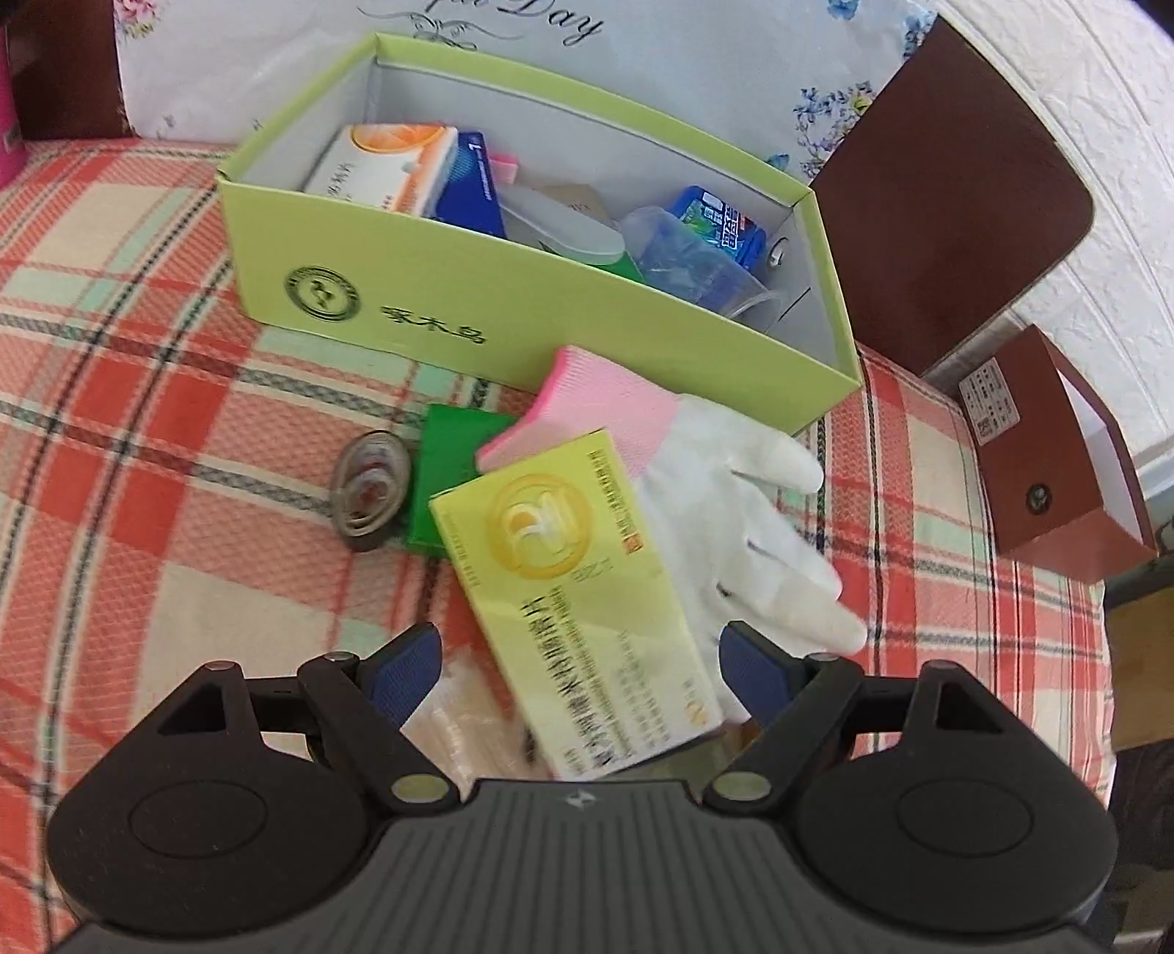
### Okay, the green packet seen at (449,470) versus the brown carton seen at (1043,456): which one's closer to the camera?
the green packet

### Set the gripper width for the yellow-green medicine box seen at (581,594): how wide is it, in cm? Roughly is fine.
7 centimeters

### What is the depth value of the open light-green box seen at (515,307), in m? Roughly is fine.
0.20 meters

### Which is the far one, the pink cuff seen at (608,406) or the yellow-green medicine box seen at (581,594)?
the pink cuff

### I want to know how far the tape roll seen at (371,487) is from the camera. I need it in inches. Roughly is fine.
8 inches

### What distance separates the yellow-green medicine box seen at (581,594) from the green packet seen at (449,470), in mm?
71 millimeters

